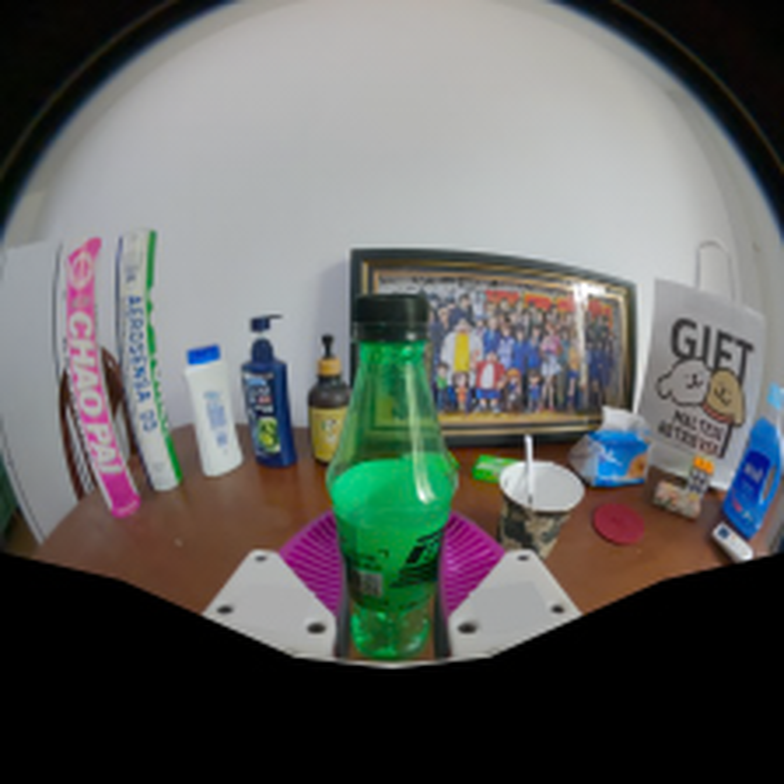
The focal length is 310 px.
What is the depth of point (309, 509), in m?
0.378
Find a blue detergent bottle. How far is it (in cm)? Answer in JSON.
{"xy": [264, 379], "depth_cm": 42.8}
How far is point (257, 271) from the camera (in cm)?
55.1
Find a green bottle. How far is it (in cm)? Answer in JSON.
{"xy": [390, 477], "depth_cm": 9.8}
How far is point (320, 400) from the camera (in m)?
0.453
